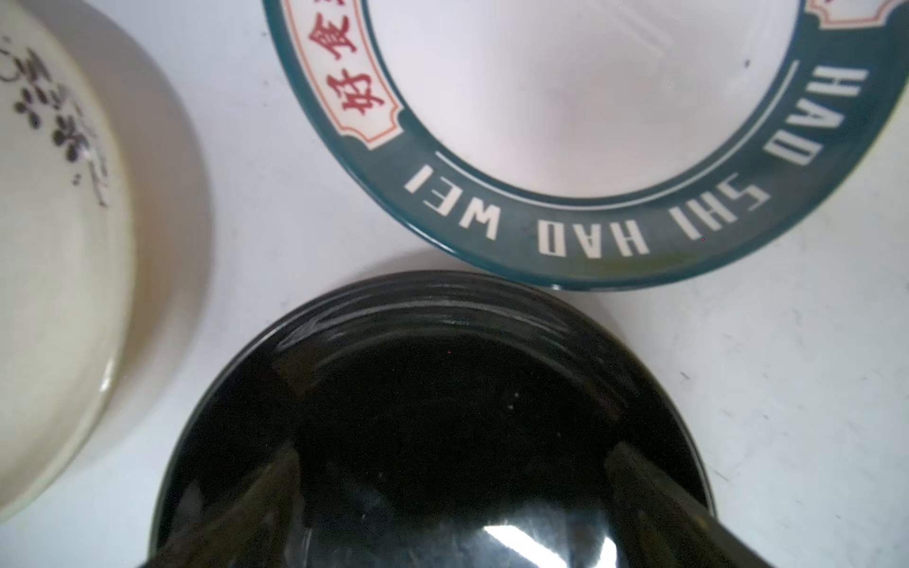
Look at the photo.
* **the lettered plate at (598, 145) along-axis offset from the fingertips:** 4.0 cm
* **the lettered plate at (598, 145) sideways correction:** 4.5 cm to the right
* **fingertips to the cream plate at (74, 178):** 10.4 cm to the left, then 7.1 cm up, then 3.0 cm forward
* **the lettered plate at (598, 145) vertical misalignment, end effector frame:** 7.8 cm up
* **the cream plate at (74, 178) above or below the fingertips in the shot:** above
